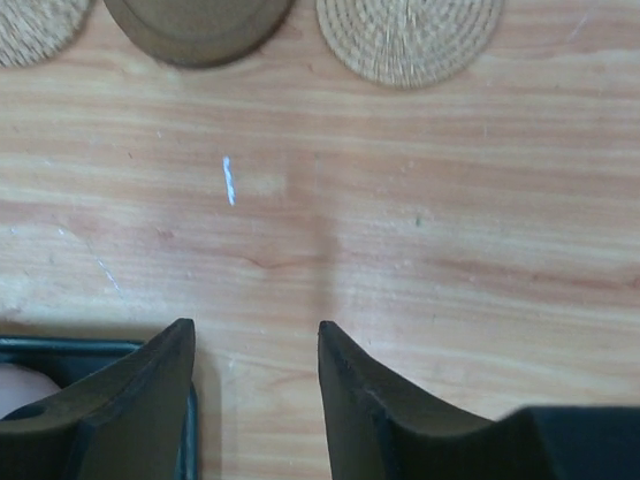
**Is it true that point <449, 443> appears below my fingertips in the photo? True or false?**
True.

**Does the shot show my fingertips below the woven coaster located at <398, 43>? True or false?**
True.

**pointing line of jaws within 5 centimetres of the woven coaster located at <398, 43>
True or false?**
False.

